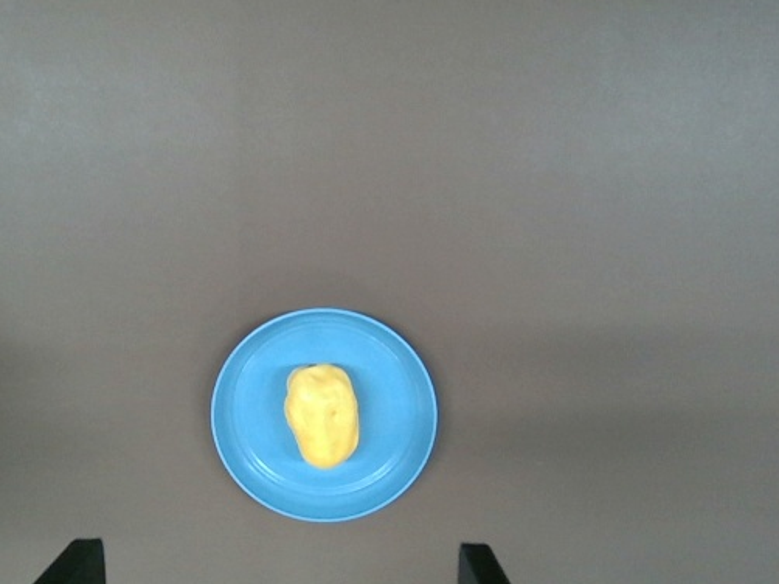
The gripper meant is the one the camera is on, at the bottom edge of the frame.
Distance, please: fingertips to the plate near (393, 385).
376 mm

